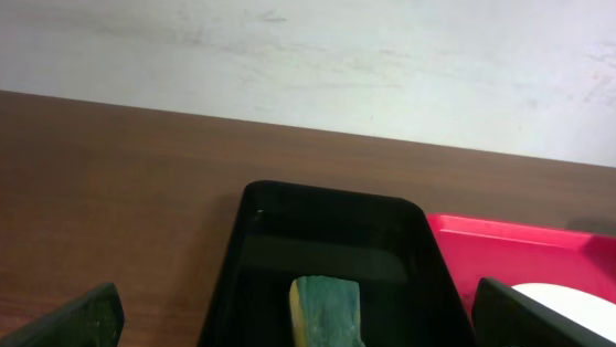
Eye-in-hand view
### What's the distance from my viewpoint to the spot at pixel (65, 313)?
0.073 metres

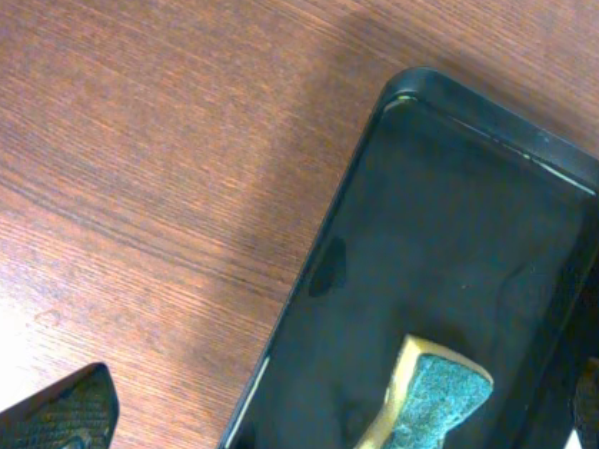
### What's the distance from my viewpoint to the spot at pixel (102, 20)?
0.279 metres

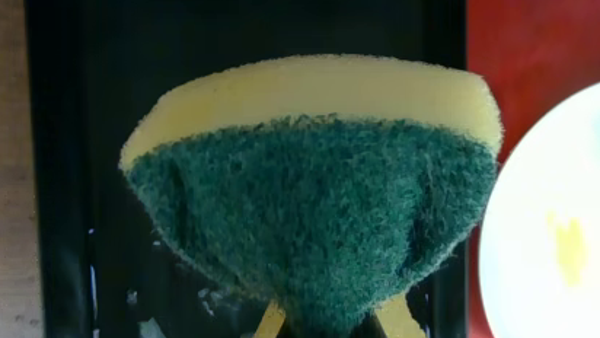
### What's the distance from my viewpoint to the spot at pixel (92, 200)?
0.244 metres

